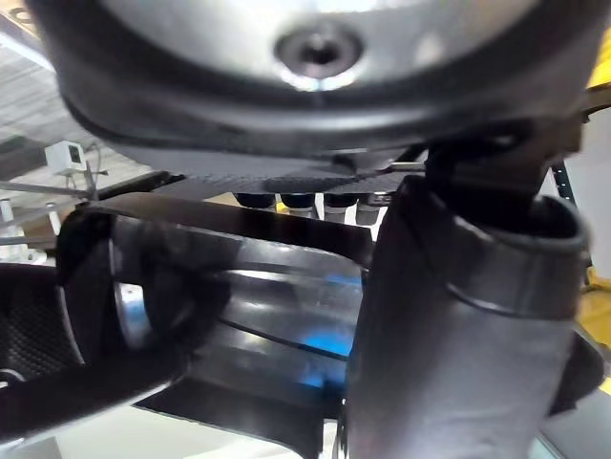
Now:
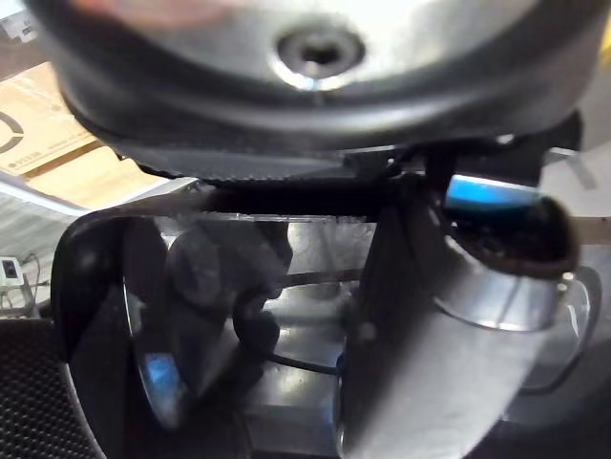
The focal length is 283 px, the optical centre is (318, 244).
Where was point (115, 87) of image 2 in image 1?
on the gripper
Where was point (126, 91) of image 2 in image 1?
on the gripper
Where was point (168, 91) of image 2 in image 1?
on the gripper
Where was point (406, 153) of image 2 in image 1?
on the gripper
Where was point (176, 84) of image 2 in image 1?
on the gripper
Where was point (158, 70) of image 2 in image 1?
on the gripper
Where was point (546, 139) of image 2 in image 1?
on the gripper
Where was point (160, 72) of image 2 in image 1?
on the gripper
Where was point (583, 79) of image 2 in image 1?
on the gripper
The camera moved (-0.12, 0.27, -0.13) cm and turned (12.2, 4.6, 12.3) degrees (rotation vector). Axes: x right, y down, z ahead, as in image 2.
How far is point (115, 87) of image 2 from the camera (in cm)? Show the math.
Same point in image 1: it moves with the camera, so can't triangulate
Estimated depth ≈ 4.5 cm
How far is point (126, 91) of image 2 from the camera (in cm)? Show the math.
Same point in image 1: it moves with the camera, so can't triangulate
Estimated depth ≈ 4.5 cm
